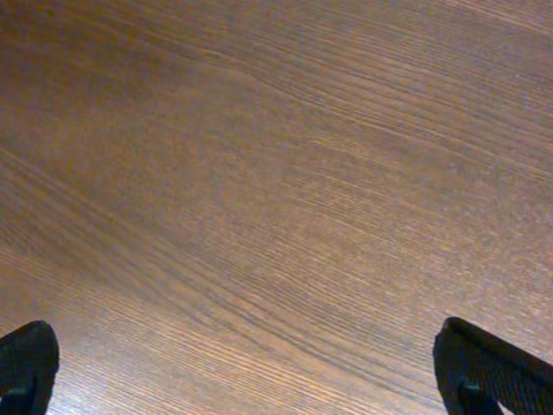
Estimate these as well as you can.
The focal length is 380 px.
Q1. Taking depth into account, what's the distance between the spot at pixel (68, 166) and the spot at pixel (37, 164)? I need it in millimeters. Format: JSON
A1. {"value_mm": 25}

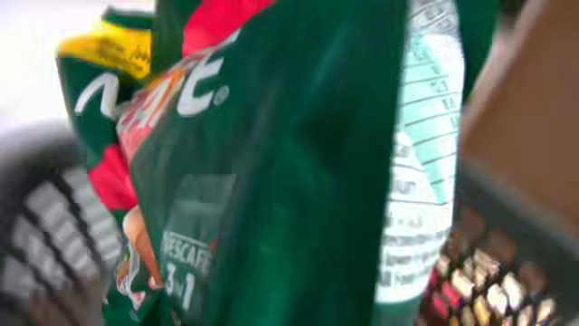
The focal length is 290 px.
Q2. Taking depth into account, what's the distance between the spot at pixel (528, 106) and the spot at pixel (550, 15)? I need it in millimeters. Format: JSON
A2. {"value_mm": 223}

